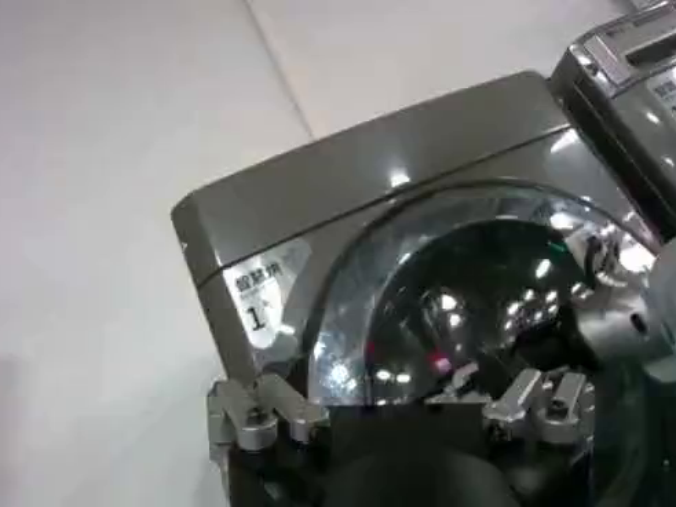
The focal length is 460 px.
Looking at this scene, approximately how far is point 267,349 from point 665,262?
0.447m

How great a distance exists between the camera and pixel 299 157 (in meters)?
0.698

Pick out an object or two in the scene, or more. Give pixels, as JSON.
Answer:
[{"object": "door", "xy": [485, 305]}]

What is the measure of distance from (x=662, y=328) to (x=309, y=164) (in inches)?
19.83

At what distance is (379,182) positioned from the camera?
68.2cm

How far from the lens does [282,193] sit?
0.674 metres

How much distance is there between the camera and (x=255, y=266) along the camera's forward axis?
24.84 inches

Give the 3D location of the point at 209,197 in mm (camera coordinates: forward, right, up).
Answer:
(671, -183, 81)

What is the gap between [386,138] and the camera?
717mm

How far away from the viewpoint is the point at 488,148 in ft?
2.353

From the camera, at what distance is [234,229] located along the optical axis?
652 millimetres

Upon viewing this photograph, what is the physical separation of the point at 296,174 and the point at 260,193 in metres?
0.061

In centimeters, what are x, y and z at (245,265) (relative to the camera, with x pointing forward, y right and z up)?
(63.1, -12.4, -1.6)

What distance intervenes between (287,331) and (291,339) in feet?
0.040

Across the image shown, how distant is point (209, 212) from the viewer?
0.663 metres
